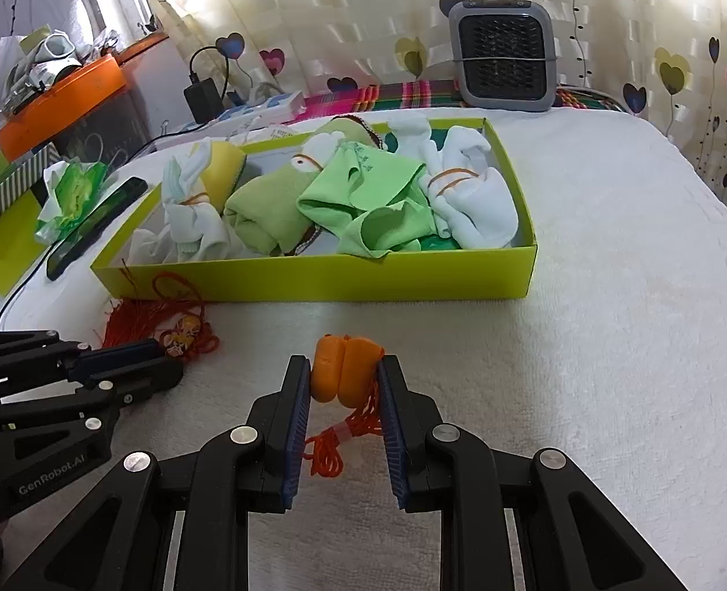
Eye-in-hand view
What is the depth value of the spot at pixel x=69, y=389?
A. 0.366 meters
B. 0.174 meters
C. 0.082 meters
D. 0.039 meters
B
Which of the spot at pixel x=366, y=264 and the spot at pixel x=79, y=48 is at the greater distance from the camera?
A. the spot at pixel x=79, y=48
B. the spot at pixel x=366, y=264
A
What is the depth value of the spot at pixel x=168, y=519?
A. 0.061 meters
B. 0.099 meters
A
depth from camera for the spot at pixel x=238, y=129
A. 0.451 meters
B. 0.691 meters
A
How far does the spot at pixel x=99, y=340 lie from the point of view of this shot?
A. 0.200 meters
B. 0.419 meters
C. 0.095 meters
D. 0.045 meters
A
